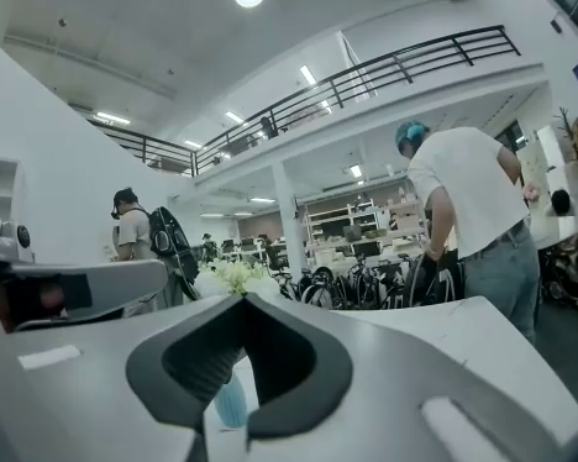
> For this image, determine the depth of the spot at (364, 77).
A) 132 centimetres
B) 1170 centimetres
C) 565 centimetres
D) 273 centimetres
D
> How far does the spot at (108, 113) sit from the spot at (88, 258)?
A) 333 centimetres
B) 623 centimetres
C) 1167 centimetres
B
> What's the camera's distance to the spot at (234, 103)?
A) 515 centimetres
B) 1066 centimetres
A
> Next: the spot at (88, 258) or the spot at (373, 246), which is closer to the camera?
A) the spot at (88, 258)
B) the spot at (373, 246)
A
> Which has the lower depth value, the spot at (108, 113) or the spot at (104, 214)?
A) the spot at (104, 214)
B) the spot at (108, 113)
A
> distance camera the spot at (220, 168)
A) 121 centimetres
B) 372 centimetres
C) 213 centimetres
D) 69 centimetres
B
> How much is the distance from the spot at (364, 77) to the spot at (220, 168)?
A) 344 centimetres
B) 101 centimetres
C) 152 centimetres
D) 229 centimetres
A
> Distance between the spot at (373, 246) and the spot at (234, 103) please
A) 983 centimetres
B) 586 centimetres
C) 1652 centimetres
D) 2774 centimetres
B
